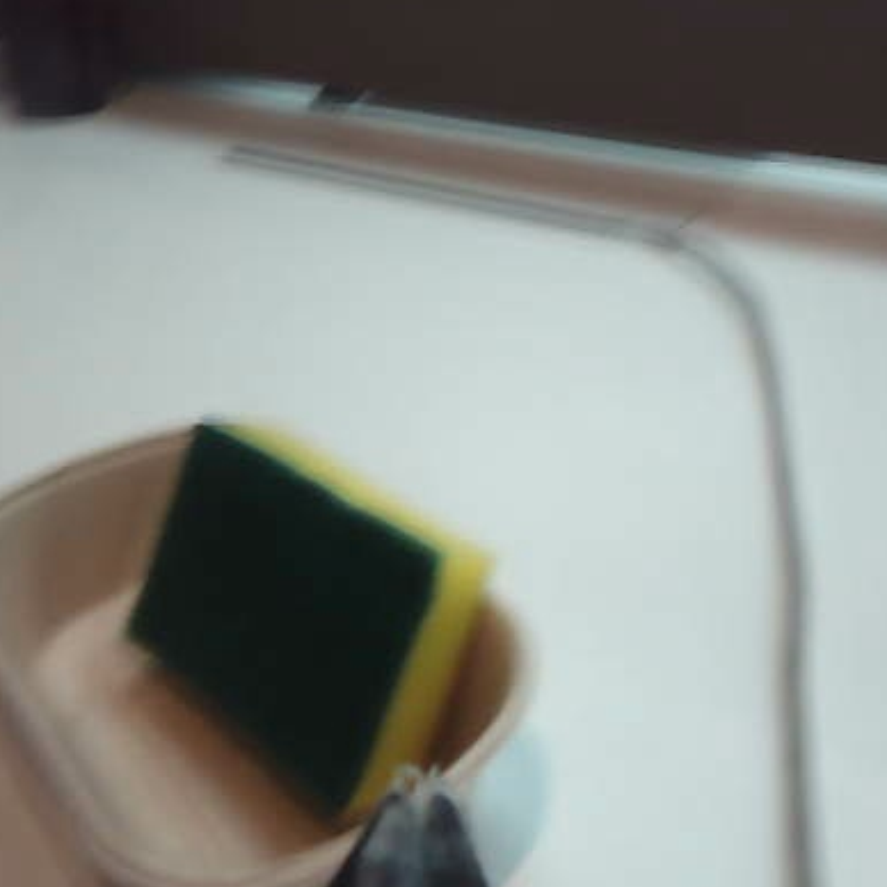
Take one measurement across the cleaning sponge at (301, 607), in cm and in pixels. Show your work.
True span ≈ 7.7 cm
Edge pixels: (231, 731), (371, 487)
Span in the image = sqrt((371 - 231)^2 + (731 - 487)^2) = 281 px
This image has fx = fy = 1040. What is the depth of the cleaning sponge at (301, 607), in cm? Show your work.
Distance from the camera = focal length * true span / span in the image = 1040 * 7.7 / 281 = 28.5 cm
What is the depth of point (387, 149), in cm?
83.2
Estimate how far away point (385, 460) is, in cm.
43.6
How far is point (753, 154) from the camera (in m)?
0.74
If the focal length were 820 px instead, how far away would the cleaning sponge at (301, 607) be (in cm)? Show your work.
Distance from the camera = focal length * true span / span in the image = 820 * 7.7 / 281 = 22.5 cm
